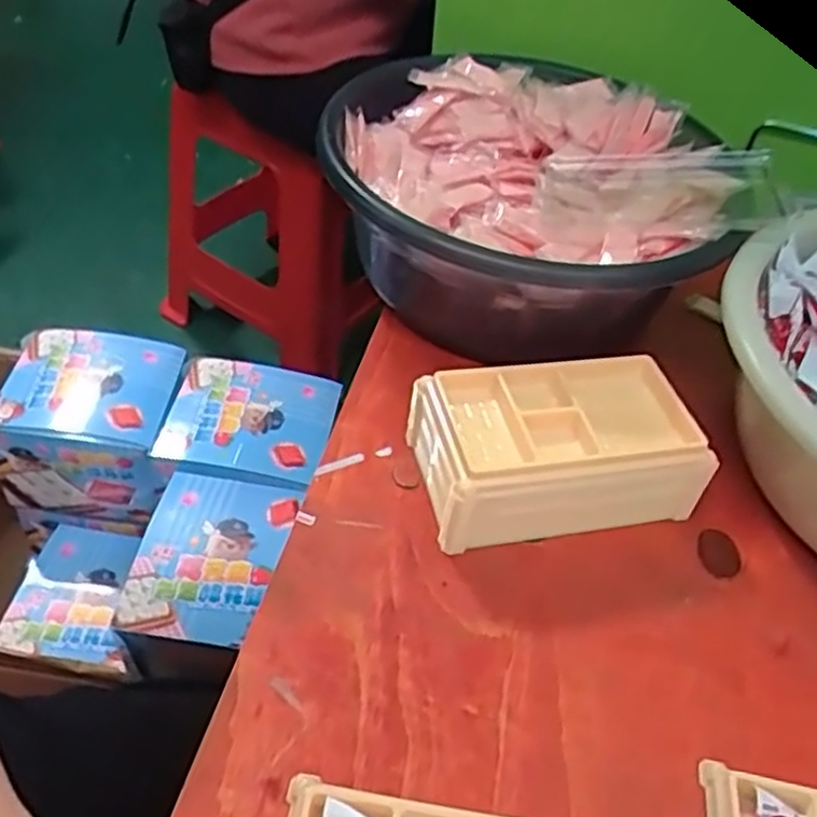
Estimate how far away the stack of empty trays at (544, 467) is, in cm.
40.7
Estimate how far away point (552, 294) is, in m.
0.455
